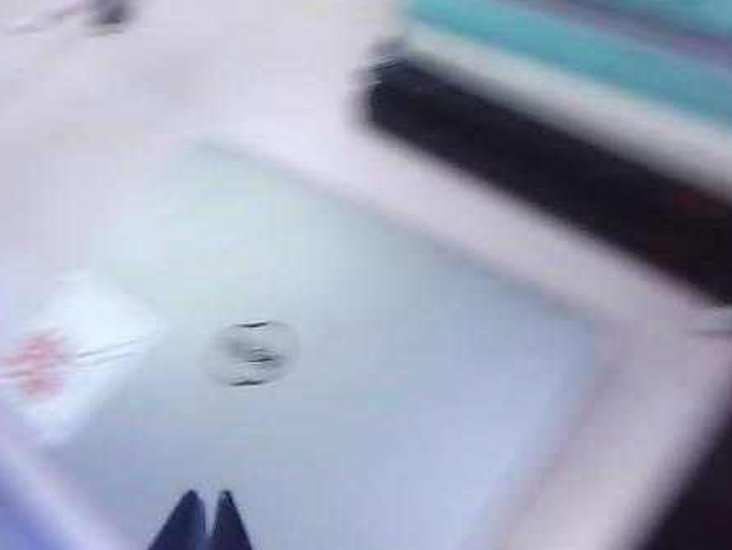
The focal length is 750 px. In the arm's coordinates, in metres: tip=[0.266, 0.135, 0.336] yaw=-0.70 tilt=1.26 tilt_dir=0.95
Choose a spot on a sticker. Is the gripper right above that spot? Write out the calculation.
Sticker: pixel (67, 349)
Where the gripper would land: below the picture
Offset right in the picture ≈ -0.211 m
Offset up in the picture ≈ 0.208 m
Picture right, in the arm's axes = (cos(yaw), sin(yaw)) = (cos(-0.70), sin(-0.70)) = (0.765, -0.644)
Picture up, in the arm's axes = (-sin(yaw), cos(yaw)) = (0.644, 0.765)
Move = offset right · picture right + offset up · picture up = -0.211 · (0.765, -0.644) + 0.208 · (0.644, 0.765) = (-0.027, 0.295) m
Goal = tip + move = (0.266, 0.135) + (-0.027, 0.295) = (0.239, 0.430) m
Distance to move = √((-0.027)² + 0.295²) = 0.296 m
Lined up (within 0.02 m)? 0.296 ≥ 0.02, so no
